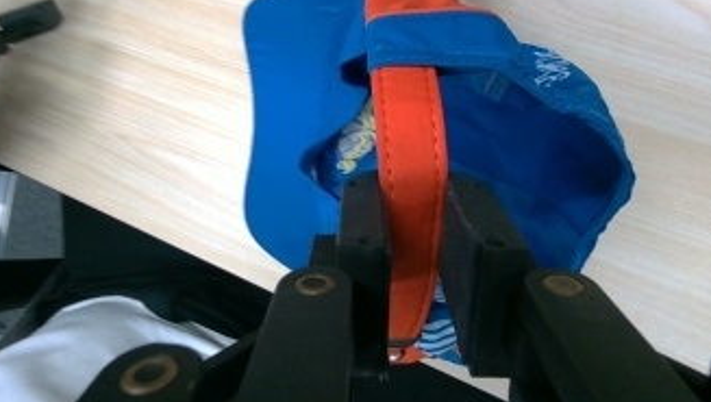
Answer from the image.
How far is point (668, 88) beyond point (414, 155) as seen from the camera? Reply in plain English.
Point (668, 88) is farther by 14cm.
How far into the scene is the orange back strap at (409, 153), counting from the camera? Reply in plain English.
Looks like 11cm.
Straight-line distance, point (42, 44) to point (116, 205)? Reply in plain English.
Roughly 15cm.
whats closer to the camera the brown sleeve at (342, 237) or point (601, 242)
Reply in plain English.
I'd need a view that shows the brown sleeve, and this one doesn't.
